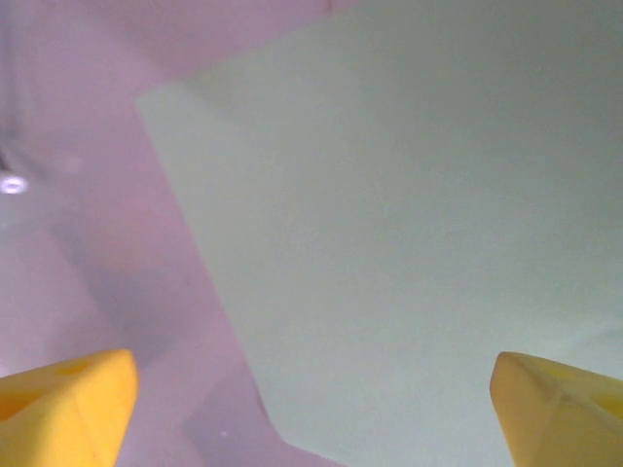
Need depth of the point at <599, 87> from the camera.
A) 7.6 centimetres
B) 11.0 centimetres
A
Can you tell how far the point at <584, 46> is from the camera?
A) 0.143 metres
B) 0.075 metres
B
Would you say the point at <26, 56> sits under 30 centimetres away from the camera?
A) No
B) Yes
B
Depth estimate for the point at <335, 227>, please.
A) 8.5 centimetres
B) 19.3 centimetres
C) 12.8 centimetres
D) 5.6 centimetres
C
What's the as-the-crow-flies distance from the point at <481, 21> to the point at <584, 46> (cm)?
2.0 centimetres
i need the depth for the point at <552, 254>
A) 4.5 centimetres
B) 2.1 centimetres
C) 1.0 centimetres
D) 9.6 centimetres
D
